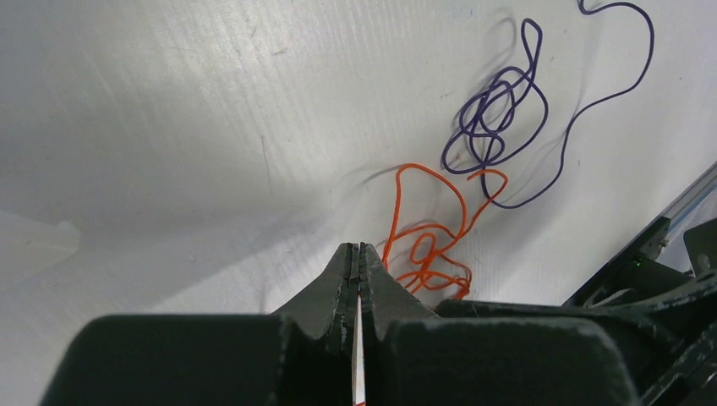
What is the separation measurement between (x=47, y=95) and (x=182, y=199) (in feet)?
0.15

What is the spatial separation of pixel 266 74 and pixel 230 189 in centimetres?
4.3

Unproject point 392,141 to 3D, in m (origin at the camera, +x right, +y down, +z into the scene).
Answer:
(0.013, -0.030, 0.167)

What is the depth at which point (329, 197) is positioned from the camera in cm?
15.9

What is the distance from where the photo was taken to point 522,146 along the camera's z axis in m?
0.22

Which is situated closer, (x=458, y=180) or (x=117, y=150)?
(x=117, y=150)

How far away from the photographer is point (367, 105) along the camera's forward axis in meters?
0.15

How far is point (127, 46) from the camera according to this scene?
0.10 m

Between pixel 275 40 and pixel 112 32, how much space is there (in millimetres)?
46

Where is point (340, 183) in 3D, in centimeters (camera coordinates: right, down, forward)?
(-1.0, -1.0, 16.0)

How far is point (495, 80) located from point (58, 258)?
0.651 ft

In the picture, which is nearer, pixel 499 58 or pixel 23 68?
pixel 23 68

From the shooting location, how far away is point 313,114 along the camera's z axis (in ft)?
0.46

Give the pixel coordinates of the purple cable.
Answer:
[495, 118]

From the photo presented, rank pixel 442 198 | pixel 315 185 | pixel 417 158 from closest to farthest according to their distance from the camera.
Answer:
pixel 315 185
pixel 417 158
pixel 442 198

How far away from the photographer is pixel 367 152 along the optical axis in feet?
0.53

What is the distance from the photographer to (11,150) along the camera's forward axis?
3.76 inches

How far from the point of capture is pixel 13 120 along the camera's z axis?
9.4cm
